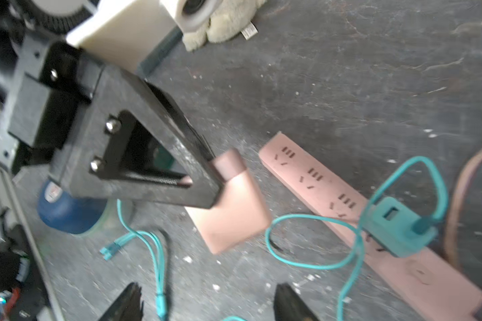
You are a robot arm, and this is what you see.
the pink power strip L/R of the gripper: Right
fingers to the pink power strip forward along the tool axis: 7.2 cm
